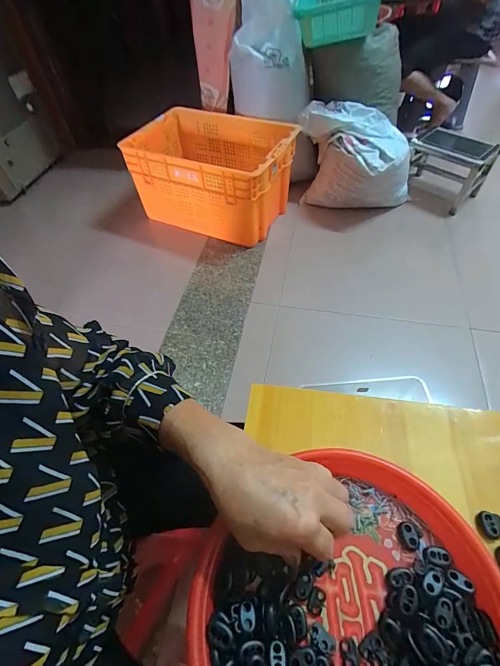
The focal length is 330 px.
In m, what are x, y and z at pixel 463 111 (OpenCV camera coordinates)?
(1.343, -1.396, 2.049)

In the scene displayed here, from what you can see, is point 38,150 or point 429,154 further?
point 38,150

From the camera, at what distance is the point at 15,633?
193mm

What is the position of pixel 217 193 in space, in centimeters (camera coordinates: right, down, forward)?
(-11.4, -49.5, 115.3)

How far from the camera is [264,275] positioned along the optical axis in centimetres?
184.8

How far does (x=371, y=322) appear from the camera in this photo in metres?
1.072

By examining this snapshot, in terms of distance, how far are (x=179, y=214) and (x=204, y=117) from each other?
0.402 m

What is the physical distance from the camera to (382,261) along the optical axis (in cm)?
171.6

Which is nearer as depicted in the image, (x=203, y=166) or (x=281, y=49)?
(x=203, y=166)

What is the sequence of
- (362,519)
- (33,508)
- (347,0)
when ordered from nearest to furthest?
(33,508), (362,519), (347,0)

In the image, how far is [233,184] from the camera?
1.085 m

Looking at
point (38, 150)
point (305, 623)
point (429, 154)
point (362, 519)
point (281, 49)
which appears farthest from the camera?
point (38, 150)

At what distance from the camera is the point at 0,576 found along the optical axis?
0.657 feet

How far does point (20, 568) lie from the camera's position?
20.8 centimetres

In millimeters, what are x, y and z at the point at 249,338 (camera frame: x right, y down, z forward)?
(-3, 20, 1219)

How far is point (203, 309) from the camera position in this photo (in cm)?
113.1

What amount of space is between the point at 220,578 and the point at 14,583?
15.0cm

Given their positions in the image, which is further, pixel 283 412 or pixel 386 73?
pixel 386 73

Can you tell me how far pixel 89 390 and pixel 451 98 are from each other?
2.453 metres

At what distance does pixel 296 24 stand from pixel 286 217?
645mm

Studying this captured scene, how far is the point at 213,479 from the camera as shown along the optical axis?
24.6 cm

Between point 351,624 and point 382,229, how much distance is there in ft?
5.231

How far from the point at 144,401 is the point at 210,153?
1444mm
